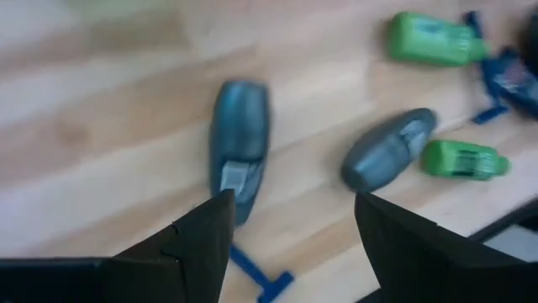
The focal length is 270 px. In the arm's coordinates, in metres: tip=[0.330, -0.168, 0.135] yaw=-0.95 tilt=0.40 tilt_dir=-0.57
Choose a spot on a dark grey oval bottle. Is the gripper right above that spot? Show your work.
Dark grey oval bottle: at (238, 144)
Where the gripper would land: (240, 158)
Gap right in the image ≈ -0.001 m
Gap up in the image ≈ 0.009 m
Image right, in the arm's axes = (cos(yaw), sin(yaw)) = (cos(-0.95), sin(-0.95)) = (0.582, -0.813)
Image up, in the arm's axes = (-sin(yaw), cos(yaw)) = (0.813, 0.582)
Move = gap right × image right + gap up × image up = -0.001 × (0.582, -0.813) + 0.009 × (0.813, 0.582) = (0.007, 0.006) m
Goal = tip + move = (0.330, -0.168) + (0.007, 0.006) = (0.337, -0.162) m
Length of the move = √(0.007² + 0.006²) = 0.009 m
Lined up (within 0.02 m)? 0.009 < 0.02, so yes
